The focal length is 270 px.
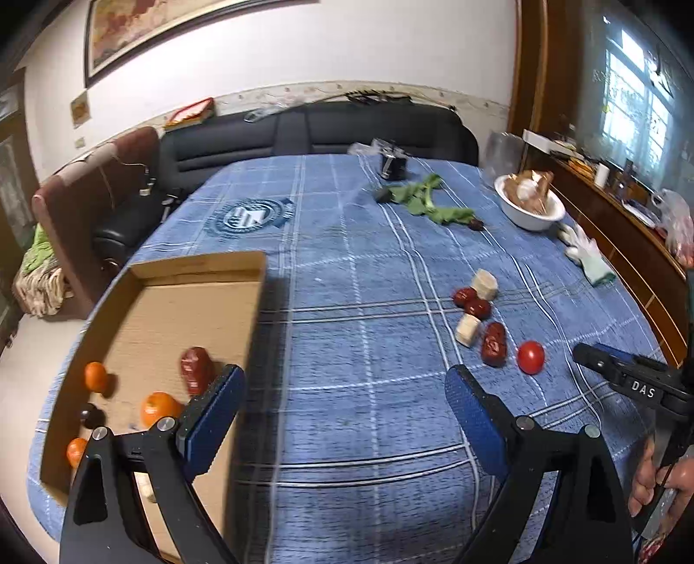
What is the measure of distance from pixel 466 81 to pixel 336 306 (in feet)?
5.395

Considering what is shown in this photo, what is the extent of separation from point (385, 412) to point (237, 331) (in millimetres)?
152

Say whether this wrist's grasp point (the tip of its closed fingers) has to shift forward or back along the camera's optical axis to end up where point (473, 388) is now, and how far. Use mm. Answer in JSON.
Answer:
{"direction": "back", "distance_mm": 43}

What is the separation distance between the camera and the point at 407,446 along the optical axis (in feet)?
0.550

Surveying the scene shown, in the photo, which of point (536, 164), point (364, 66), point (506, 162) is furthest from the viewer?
point (364, 66)

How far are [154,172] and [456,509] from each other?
1.862 m

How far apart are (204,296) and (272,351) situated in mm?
113

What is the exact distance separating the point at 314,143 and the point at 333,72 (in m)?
0.493

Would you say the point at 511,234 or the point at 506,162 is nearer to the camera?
the point at 511,234

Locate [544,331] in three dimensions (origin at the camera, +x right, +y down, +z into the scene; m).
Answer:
(0.225, 0.044, 0.239)

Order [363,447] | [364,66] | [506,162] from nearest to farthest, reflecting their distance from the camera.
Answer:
[363,447] → [506,162] → [364,66]

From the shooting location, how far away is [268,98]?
1.191 metres

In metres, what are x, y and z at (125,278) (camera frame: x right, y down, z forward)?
(-0.280, -0.018, 0.253)

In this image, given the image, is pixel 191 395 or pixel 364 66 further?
pixel 364 66

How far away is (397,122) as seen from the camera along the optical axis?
3.661ft

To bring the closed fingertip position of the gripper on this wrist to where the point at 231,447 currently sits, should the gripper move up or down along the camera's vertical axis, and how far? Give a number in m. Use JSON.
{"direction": "down", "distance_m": 0.058}

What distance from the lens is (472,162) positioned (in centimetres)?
120.2

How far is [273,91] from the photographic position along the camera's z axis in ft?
3.835

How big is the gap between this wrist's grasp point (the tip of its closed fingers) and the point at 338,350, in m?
0.102

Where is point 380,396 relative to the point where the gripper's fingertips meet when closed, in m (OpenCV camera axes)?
(0.027, 0.048, 0.068)

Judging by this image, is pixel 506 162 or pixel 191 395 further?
pixel 506 162

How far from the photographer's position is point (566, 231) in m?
0.380

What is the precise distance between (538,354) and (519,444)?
0.187 metres

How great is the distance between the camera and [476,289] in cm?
27.6

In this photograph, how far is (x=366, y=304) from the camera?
272mm

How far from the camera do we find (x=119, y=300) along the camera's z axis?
240 mm

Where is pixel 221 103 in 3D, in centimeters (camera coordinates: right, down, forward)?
(-74.9, -113.6, 118.4)
